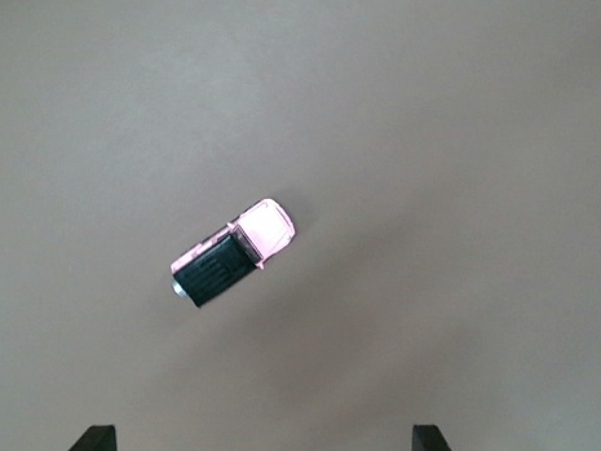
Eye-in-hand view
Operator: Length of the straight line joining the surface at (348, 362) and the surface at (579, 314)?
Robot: 0.270 meters
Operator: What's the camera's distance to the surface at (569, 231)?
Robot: 0.547 meters
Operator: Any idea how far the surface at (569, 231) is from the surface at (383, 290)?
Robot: 0.215 meters
